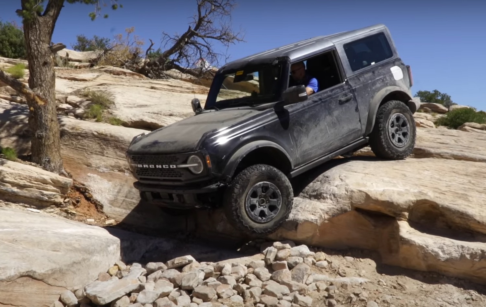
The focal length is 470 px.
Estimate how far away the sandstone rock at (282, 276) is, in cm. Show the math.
Edges: (270, 277), (291, 273)
Physical size ≈ 21.5 cm
Size in pixels = √((291 - 270)² + (277 - 273)²) = 21 px
Depth = focal length × physical size / size in pixels = 470 × 21.5 / 21 = 481.2 cm
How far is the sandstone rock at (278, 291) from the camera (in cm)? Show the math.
Edges: (265, 286), (289, 293)
Physical size ≈ 24.9 cm
Size in pixels = √((289 - 265)² + (293 - 286)²) = 25 px
Depth = focal length × physical size / size in pixels = 470 × 24.9 / 25 = 468.1 cm
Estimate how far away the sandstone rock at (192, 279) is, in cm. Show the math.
Edges: (180, 288), (204, 272)
Physical size ≈ 28.7 cm
Size in pixels = √((204 - 180)² + (288 - 272)²) = 29 px
Depth = focal length × physical size / size in pixels = 470 × 28.7 / 29 = 465.1 cm
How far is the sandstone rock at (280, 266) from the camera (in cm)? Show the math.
Edges: (271, 266), (287, 264)
Physical size ≈ 17.3 cm
Size in pixels = √((287 - 271)² + (266 - 264)²) = 16 px
Depth = focal length × physical size / size in pixels = 470 × 17.3 / 16 = 508.2 cm
